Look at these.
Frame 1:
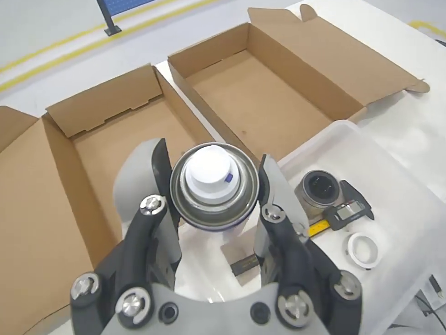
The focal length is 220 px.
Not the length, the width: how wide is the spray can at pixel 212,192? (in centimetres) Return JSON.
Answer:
{"value_cm": 4.6}
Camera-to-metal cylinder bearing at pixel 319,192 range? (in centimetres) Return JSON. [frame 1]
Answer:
{"value_cm": 29.8}
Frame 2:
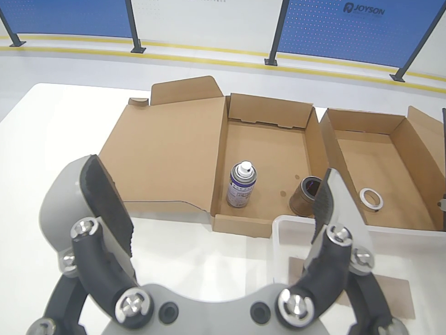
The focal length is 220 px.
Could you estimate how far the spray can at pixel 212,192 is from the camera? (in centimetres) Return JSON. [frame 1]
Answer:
{"value_cm": 10.6}
